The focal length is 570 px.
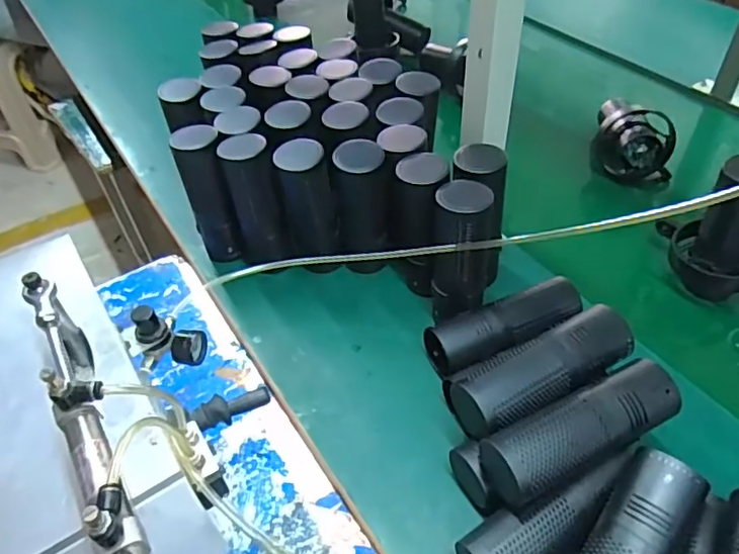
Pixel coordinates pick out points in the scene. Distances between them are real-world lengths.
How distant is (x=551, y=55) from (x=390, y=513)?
97.2cm

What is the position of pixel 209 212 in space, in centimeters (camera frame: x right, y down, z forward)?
(-19.2, -7.7, 68.3)

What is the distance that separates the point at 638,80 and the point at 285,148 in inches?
29.54

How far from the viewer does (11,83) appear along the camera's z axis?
79.11 inches

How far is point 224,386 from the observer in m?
0.621

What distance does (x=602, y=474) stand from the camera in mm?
458

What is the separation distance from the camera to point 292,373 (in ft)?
1.997

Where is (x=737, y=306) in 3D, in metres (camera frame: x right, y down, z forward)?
(0.433, 0.035, 0.671)

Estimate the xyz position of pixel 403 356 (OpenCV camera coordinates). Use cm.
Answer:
(3.6, 8.5, 61.2)

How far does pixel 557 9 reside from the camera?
1.238 m

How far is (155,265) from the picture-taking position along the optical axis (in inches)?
29.60

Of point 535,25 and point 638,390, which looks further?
point 535,25

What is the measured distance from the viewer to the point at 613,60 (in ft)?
3.646

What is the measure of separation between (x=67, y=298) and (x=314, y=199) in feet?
0.877

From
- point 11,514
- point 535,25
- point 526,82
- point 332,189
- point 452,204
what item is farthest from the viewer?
point 535,25

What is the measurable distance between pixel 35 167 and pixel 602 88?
199.4 centimetres

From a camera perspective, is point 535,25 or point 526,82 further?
point 535,25

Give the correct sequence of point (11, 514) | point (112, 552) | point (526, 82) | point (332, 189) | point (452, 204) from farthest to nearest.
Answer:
1. point (526, 82)
2. point (332, 189)
3. point (452, 204)
4. point (11, 514)
5. point (112, 552)

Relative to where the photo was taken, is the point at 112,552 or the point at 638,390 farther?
the point at 638,390

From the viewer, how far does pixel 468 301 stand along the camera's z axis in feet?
1.930

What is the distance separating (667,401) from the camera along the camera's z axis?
1.511 feet

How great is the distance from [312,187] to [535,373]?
11.94 inches

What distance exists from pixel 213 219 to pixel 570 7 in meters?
0.987
